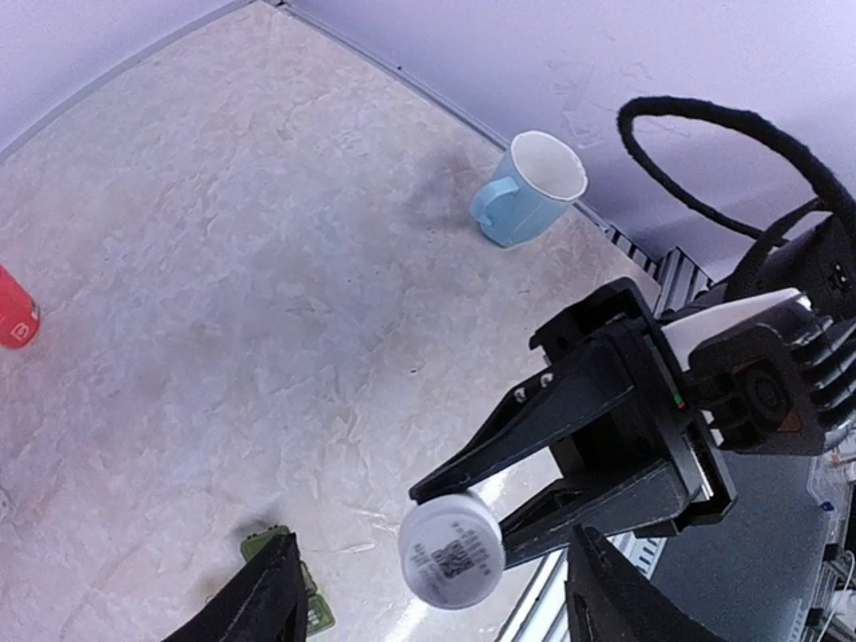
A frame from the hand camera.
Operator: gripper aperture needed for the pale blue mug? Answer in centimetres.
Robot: 7.4 cm
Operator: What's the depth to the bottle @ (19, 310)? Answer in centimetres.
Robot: 28.4 cm
